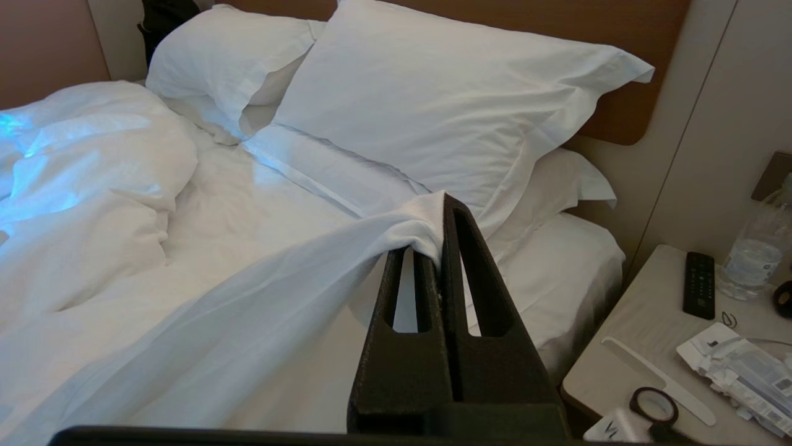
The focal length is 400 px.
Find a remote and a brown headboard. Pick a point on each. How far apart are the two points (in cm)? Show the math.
Remote: at (699, 285), depth: about 74.6 cm
Brown headboard: at (631, 108), depth: about 79.3 cm
Offset across the image: about 36.3 cm
Depth offset = 79.3 - 74.6 = 4.7 cm
Straight-line distance = sqrt(offset across the image^2 + depth offset^2) = sqrt(36.3^2 + 4.7^2) = 36.6 cm
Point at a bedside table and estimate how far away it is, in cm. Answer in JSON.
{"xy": [649, 347], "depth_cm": 65.2}
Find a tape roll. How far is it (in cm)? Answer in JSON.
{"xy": [654, 406], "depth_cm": 56.0}
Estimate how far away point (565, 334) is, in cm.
67.0
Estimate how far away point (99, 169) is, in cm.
74.1
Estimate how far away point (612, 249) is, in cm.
78.8
